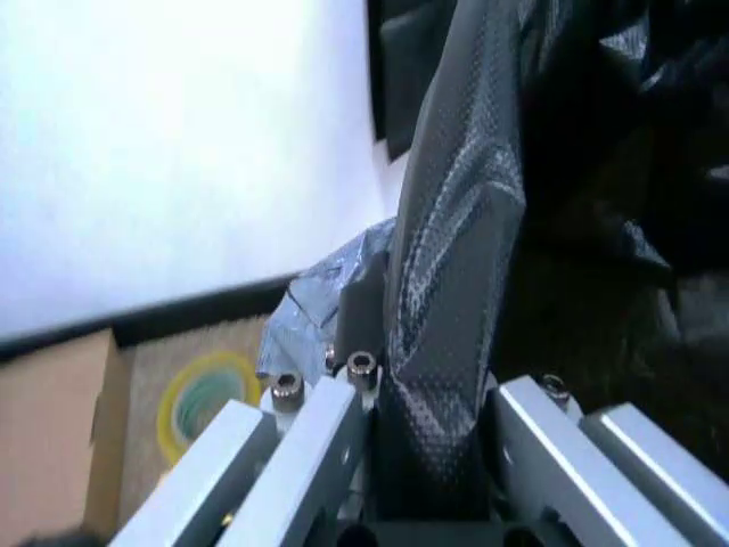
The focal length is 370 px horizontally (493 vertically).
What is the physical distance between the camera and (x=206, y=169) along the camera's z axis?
42.7 centimetres

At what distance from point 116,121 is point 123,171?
0.044 meters

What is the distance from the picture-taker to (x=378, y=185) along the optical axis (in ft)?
1.615

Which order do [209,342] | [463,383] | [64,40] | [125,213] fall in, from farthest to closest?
1. [209,342]
2. [125,213]
3. [64,40]
4. [463,383]

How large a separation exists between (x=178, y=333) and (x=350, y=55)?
15.12 inches

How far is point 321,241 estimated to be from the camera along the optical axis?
518 millimetres

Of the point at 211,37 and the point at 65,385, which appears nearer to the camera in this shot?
the point at 211,37

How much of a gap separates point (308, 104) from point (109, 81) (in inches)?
7.71

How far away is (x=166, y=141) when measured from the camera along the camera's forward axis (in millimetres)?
401

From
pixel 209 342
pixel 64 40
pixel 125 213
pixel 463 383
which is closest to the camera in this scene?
pixel 463 383

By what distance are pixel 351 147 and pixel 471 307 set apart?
0.389 m

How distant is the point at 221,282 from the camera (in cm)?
51.6

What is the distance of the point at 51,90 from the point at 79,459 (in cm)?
28.4

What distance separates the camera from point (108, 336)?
1.592ft

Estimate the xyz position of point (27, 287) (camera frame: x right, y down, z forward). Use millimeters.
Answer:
(-409, 10, 448)

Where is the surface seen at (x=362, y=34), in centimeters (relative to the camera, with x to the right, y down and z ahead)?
(0.1, -19.4, 39.3)

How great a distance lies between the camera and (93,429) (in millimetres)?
412

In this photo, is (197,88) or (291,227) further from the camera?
(291,227)

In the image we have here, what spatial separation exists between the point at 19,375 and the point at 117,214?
20.2cm

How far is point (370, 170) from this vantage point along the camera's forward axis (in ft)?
1.566

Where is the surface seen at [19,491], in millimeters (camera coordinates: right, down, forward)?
(-348, 164, 375)

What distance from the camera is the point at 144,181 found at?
0.417m

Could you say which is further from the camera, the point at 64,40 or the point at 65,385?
the point at 65,385
